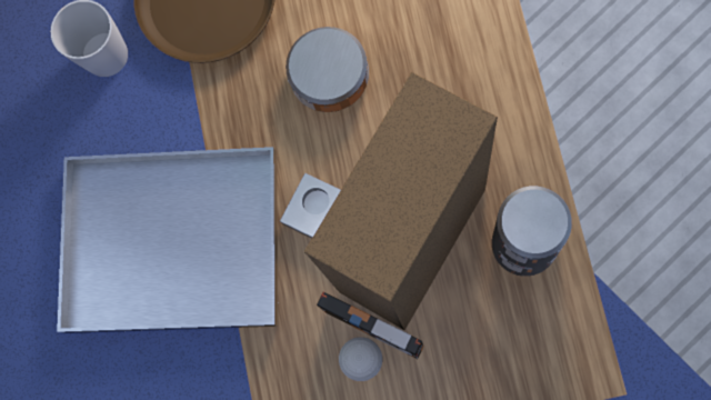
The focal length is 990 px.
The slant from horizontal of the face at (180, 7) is 0°.
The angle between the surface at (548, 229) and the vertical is 90°.
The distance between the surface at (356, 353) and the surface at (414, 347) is 2.7 in.
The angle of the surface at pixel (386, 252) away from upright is 90°.
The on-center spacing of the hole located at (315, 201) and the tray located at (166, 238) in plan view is 6.2 in.
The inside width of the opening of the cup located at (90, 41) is 2.4 in.
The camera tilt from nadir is 13°.
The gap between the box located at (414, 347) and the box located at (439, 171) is 0.2 in.
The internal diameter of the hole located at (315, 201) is 1.1 in.
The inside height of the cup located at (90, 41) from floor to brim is 2.8 in.
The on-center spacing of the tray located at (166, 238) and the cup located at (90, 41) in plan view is 8.8 in.
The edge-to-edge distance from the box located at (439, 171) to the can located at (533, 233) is 1.1 in.
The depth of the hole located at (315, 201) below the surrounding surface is 0.6 in.
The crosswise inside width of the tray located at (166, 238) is 6.9 in.
